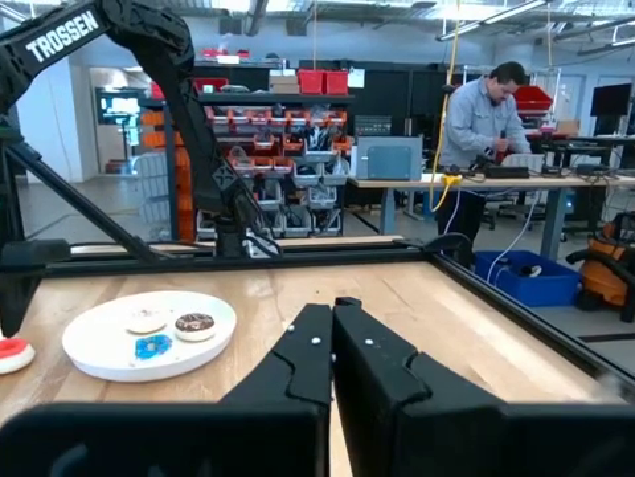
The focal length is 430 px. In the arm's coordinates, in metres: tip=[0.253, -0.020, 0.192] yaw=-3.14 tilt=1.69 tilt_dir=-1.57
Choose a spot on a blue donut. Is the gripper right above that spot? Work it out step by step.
Blue donut: at (155, 345)
Spot straight below the gripper: below the image
Error right in the image: about -0.158 m
Error up in the image: about 0.323 m
Image right, in the arm's axes = (cos(yaw), sin(yaw)) = (cos(-3.14), sin(-3.14)) = (-1.000, -0.002)
Image up, in the arm's axes = (-sin(yaw), cos(yaw)) = (0.002, -1.000)
Move = error right * image right + error up * image up = -0.158 * (-1.000, -0.002) + 0.323 * (0.002, -1.000) = (0.159, -0.323) m
Goal = tip + move = (0.253, -0.020) + (0.159, -0.323) = (0.412, -0.343) m
Distance to move = sqrt(0.159^2 + (-0.323)^2) = 0.360 m
Lined up (within 0.02 m)? 0.360 >= 0.02, so no
